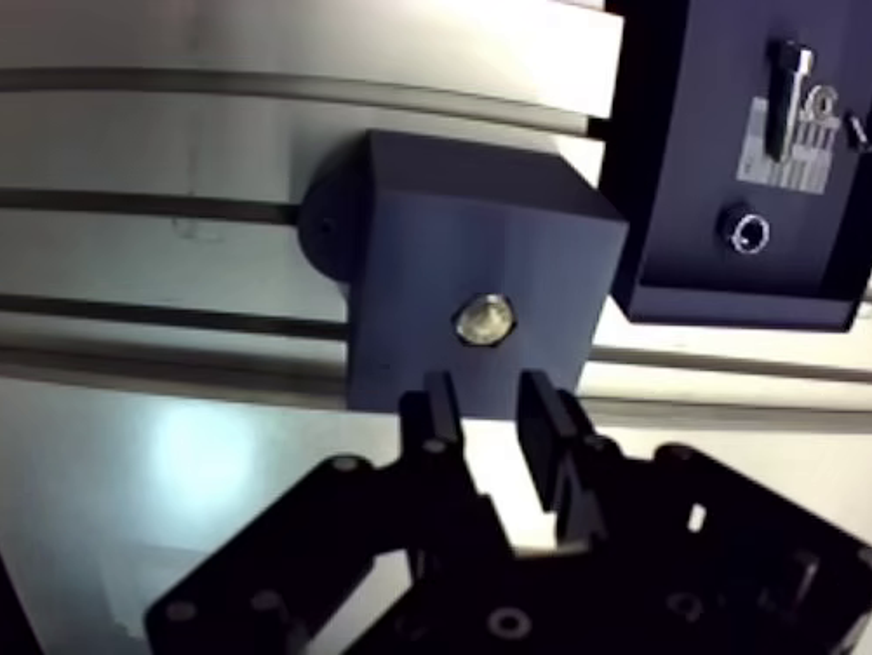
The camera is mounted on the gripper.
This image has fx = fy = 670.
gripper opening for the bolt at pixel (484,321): 1.8 centimetres.
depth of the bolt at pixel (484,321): 19.6 centimetres.
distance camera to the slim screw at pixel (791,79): 20.7 centimetres.
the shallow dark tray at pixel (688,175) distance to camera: 23.7 centimetres.
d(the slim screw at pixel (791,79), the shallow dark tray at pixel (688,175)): 6.0 centimetres.
